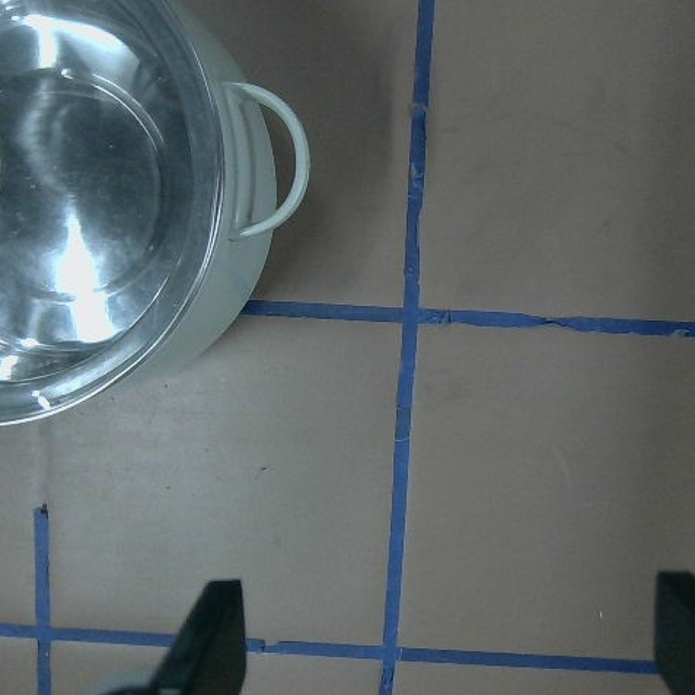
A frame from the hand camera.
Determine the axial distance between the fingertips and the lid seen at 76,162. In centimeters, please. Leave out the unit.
25
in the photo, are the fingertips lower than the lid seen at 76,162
yes
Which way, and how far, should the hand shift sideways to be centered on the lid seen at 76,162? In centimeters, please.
left by 20
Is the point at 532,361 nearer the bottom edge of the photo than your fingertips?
no
